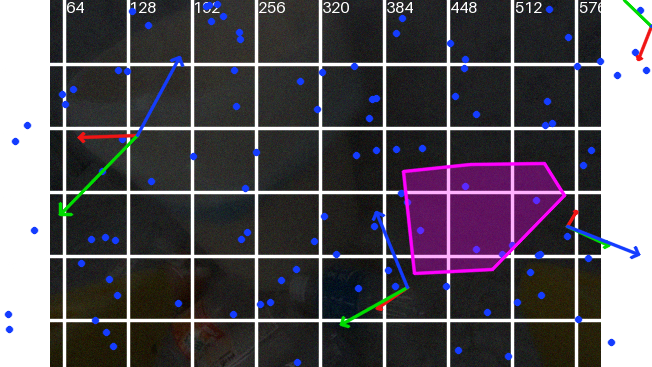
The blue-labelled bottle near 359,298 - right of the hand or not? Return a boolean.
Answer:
True
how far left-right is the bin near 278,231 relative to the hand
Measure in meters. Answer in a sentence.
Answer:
I'd say 0.067m to the left.
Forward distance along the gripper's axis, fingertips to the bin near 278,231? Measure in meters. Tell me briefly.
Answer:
Close to 0.233m.
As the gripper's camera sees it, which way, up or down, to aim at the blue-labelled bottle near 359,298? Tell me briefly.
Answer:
Down, toward the blue-labelled bottle near 359,298.
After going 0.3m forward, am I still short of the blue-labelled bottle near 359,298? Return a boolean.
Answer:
False
